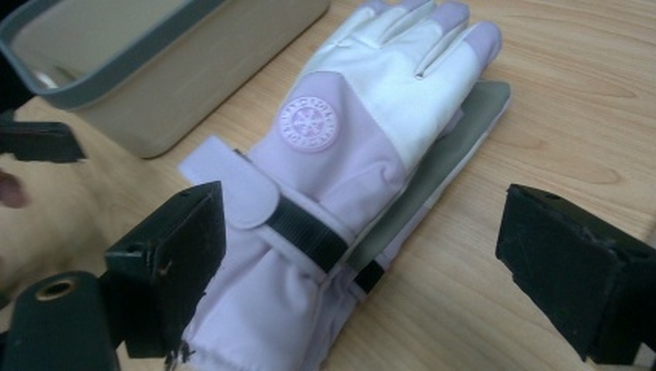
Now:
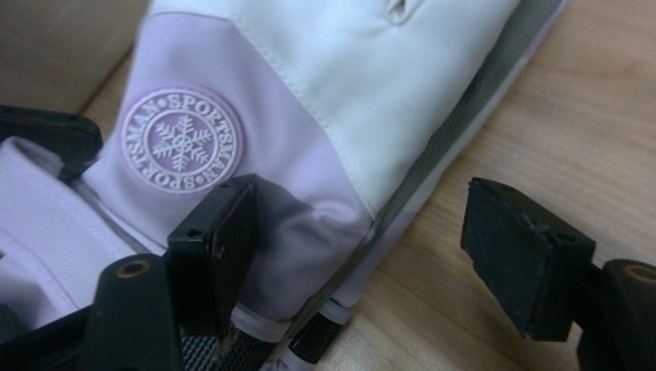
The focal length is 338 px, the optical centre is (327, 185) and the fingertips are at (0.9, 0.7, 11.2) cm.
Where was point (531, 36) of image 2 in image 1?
[489, 121]
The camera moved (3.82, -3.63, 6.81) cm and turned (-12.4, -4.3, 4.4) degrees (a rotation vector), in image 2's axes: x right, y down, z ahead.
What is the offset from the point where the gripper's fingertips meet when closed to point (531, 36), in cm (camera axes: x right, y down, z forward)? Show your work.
Match in image 1: (489, 121)
Lens distortion: small, but the parallax is too slight for a reliable depth
Estimated depth ≈ 10.9 cm
Right of the camera ≈ 6.7 cm
Down from the camera ≈ -4.9 cm
Offset = (right, down, depth) − fingertips = (6.7, -4.9, 10.9) − (0.9, 0.7, 11.2) = (5.8, -5.6, -0.3) cm
Between the fingers? no
